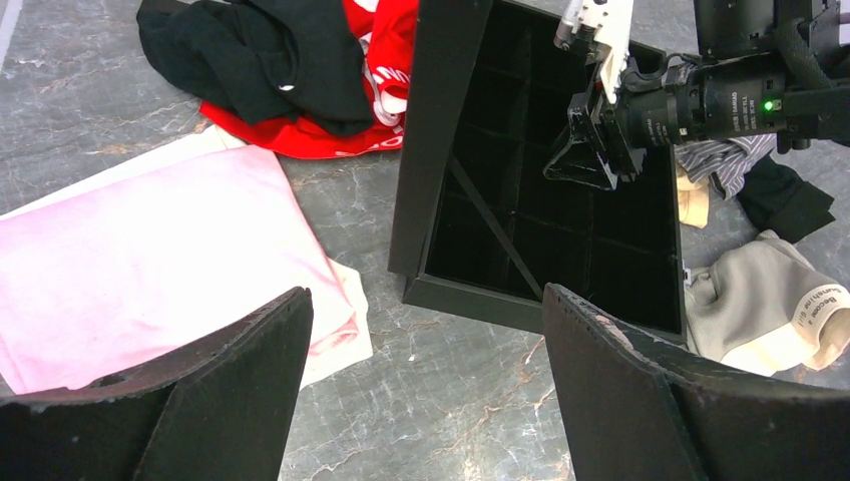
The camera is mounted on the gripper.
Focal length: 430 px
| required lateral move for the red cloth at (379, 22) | left |
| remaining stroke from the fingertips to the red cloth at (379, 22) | 365 mm |
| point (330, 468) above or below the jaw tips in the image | below |
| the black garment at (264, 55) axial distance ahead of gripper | 314 mm |
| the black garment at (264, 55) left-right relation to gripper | left |
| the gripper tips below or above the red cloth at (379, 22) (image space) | below |
